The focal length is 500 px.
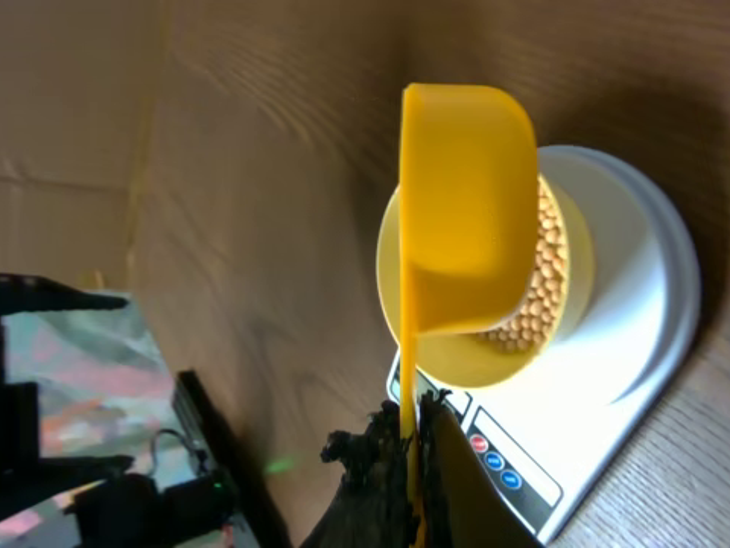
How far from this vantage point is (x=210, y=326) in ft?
2.203

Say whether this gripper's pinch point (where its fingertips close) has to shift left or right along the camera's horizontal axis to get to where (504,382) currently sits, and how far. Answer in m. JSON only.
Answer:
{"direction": "right", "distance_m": 0.054}

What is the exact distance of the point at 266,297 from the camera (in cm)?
55.1

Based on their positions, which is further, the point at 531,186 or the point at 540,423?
the point at 540,423

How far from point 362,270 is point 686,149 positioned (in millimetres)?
256

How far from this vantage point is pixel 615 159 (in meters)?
0.234

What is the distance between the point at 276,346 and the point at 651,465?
15.05 inches

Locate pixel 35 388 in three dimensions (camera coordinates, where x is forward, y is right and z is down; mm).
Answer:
(332, -213, 74)

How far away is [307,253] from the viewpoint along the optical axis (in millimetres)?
484

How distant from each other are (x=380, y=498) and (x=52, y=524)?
55.8 cm

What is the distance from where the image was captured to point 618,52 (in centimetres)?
25.1

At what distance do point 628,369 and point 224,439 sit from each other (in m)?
0.535

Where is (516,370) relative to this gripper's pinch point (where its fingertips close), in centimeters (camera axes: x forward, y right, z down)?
(12.0, 6.1, 0.8)

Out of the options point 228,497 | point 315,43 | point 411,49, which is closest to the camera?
point 411,49

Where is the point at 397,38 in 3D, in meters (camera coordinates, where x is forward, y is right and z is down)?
(0.383, 0.026, -0.184)

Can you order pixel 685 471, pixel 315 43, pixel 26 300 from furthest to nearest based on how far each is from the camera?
1. pixel 315 43
2. pixel 26 300
3. pixel 685 471

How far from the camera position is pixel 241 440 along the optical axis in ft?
1.997

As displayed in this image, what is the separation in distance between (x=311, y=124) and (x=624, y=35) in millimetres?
297

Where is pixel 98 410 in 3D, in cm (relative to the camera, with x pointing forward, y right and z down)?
(112.7, -58.7, 30.1)

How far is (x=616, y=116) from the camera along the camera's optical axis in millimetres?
253

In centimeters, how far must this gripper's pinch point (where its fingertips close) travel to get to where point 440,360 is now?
16.6

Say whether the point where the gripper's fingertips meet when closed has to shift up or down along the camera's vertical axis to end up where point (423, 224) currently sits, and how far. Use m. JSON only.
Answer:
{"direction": "up", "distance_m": 0.045}

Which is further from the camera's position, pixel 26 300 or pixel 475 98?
pixel 26 300

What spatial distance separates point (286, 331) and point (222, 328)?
15.7 centimetres

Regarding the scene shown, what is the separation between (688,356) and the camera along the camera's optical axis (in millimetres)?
228

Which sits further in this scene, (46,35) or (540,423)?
(46,35)

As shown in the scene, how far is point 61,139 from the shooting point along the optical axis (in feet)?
2.677
